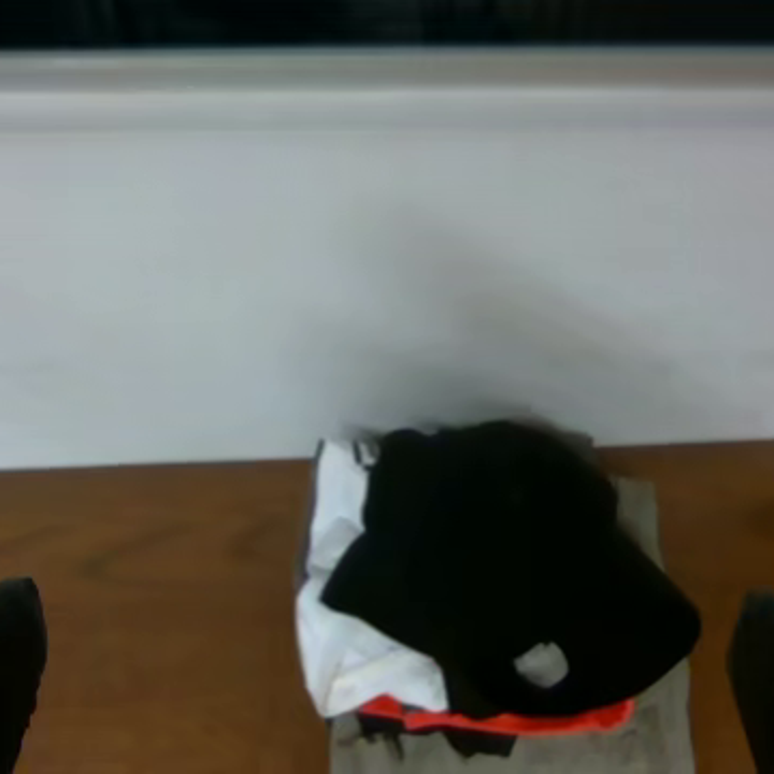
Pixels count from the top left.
Which way is the white garment at (362, 665), left or right of the gripper jaws? Answer in JSON. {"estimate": "left"}
Please estimate how far the white garment at (362, 665) lies ahead of the gripper tips along its pointing axis. In m, please. Roughly is fine. Answer in JSON. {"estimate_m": 0.27}
